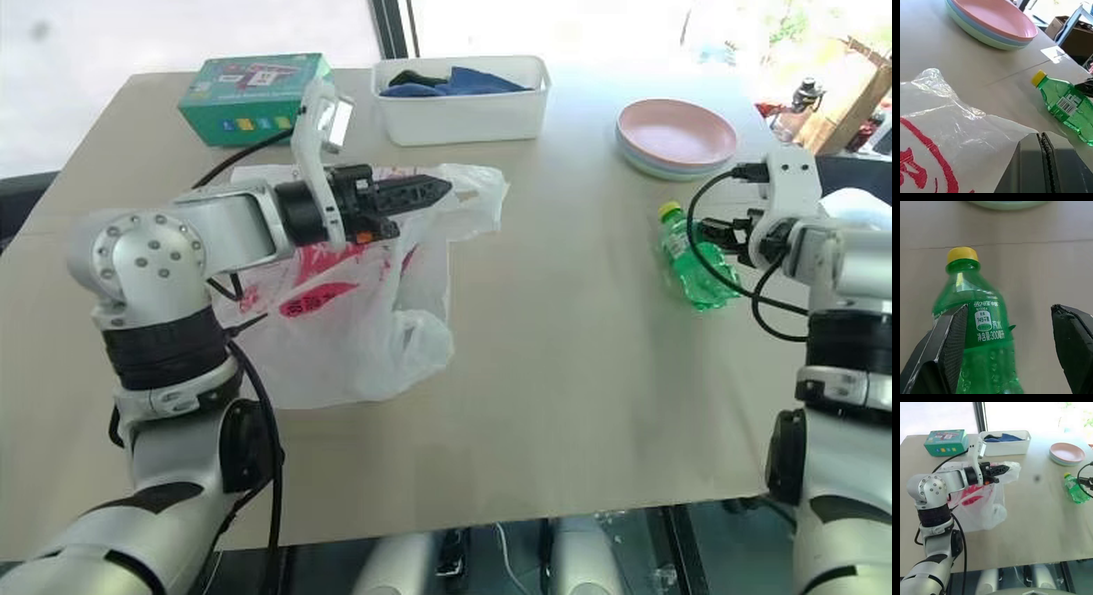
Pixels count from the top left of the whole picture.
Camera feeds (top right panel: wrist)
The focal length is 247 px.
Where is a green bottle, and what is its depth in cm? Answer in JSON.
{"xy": [1073, 107], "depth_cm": 39.8}
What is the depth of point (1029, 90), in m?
0.446
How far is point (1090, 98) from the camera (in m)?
0.574
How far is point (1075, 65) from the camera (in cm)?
66.7
